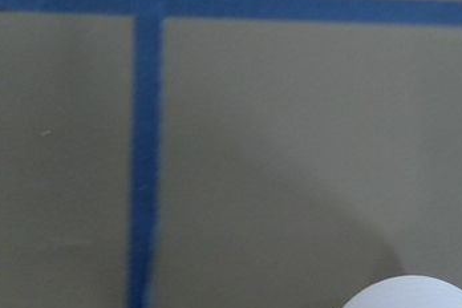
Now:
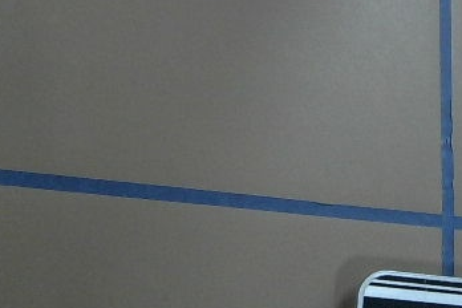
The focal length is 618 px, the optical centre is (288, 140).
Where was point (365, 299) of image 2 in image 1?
out of view
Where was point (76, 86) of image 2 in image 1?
out of view
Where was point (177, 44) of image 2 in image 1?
out of view
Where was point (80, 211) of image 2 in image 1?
out of view
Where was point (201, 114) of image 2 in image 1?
out of view
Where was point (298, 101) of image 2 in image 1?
out of view
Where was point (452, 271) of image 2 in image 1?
out of view
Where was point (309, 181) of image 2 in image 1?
out of view
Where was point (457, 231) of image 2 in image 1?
out of view
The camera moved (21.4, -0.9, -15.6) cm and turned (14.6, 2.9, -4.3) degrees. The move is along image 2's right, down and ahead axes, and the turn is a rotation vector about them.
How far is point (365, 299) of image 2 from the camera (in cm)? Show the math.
Match in image 1: out of view, so can't triangulate
Depth ≈ 41.0 cm
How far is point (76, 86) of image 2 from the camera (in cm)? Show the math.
Match in image 1: out of view, so can't triangulate
Depth ≈ 41.3 cm
